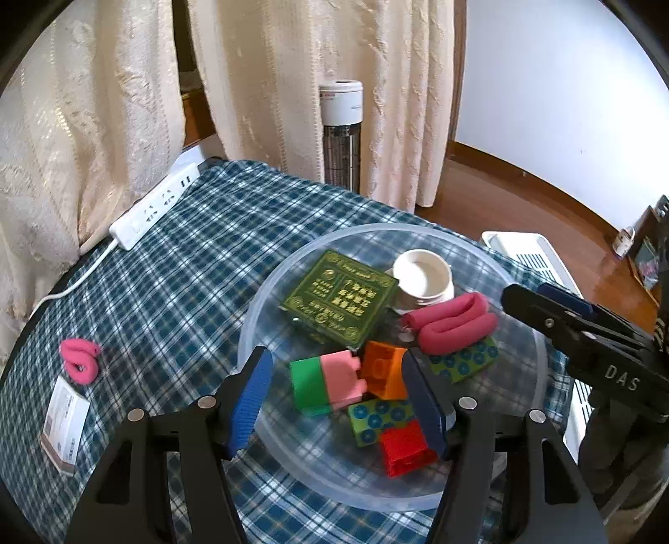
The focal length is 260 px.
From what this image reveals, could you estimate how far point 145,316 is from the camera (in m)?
0.217

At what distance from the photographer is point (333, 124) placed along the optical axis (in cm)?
48.6

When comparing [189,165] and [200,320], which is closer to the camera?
[200,320]

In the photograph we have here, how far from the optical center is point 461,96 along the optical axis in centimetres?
164.9

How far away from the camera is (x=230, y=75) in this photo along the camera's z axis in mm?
352

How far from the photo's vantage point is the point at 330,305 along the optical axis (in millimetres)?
178

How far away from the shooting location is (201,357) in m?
0.190

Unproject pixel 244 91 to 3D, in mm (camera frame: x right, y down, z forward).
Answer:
(-180, -380, 384)

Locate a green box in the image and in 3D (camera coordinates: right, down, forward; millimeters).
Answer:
(341,296), at (4, 10, 181)

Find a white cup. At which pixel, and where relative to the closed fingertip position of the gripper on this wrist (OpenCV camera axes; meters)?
(425, 280), offset (0.078, -0.037, 0.084)

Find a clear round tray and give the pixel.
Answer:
(416,231)

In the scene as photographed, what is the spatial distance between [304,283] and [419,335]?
9.1 centimetres

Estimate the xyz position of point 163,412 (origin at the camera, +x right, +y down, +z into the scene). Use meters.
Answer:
(-0.142, 0.107, 0.157)

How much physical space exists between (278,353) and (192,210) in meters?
0.268

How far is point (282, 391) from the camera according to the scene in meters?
0.174

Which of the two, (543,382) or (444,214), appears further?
(444,214)

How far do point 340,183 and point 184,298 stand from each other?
0.512m

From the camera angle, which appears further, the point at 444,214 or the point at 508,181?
the point at 508,181

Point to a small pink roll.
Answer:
(80,364)

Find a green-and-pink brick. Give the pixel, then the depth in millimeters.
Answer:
(326, 383), 146 millimeters

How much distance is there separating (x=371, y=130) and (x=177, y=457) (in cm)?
86.9

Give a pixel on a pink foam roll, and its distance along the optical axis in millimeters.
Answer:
(455,321), 173 millimeters

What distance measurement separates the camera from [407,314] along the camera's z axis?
0.584 ft
